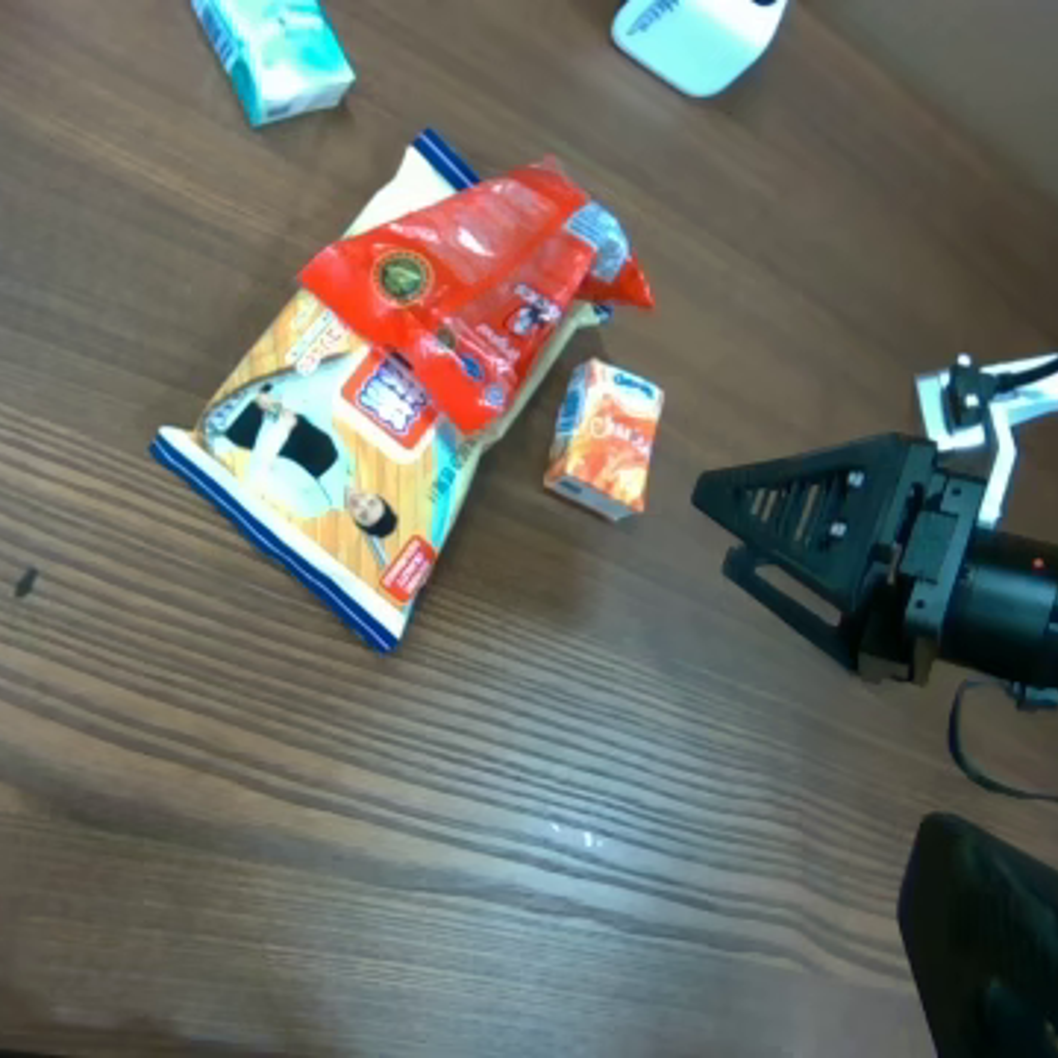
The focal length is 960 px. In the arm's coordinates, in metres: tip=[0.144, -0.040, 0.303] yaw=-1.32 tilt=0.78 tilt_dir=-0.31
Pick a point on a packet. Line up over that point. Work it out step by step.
Packet: at (324, 454)
Where the gripper would land: (41, 742)
Offset right in the image ≈ 0.102 m
Offset up in the image ≈ 0.123 m
Image right, in the arm's axes = (cos(yaw), sin(yaw)) = (cos(-1.32), sin(-1.32)) = (0.248, -0.969)
Image up, in the arm's axes = (-sin(yaw), cos(yaw)) = (0.969, 0.248)
Move = offset right × image right + offset up × image up = 0.102 × (0.248, -0.969) + 0.123 × (0.969, 0.248) = (0.144, -0.068) m
New position = tip + move = (0.144, -0.040) + (0.144, -0.068) = (0.288, -0.108) m
Length of the move = √(0.144² + (-0.068)²) = 0.159 m
Lined up already (within 0.02 m)? 0.159 ≥ 0.02, so no
